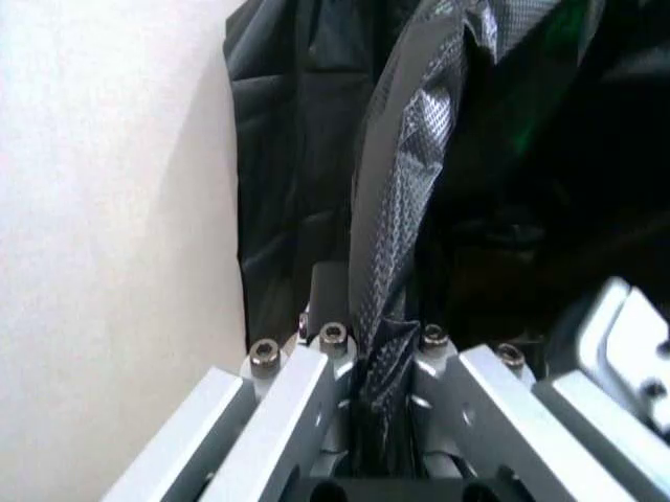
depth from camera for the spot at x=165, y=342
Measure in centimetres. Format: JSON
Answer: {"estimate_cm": 39.5}
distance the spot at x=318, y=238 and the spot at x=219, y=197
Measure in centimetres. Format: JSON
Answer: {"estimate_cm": 12.0}
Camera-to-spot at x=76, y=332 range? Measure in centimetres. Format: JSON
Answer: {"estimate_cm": 34.8}
